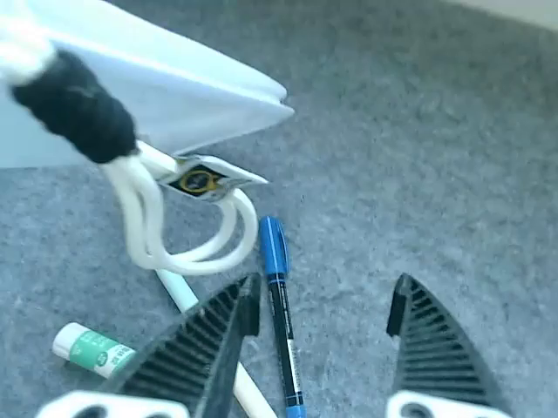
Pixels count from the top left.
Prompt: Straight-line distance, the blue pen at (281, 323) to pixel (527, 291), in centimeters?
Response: Around 15.8 centimeters, point to point.

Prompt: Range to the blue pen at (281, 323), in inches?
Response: The camera is 9.6 inches from the blue pen at (281, 323).

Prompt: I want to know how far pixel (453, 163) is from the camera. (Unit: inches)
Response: About 11.9 inches from the camera.

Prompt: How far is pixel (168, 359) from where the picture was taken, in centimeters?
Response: Approximately 8.9 centimeters.

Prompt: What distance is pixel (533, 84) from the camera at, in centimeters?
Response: 33.9 centimeters.

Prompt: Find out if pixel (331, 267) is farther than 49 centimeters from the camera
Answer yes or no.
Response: no

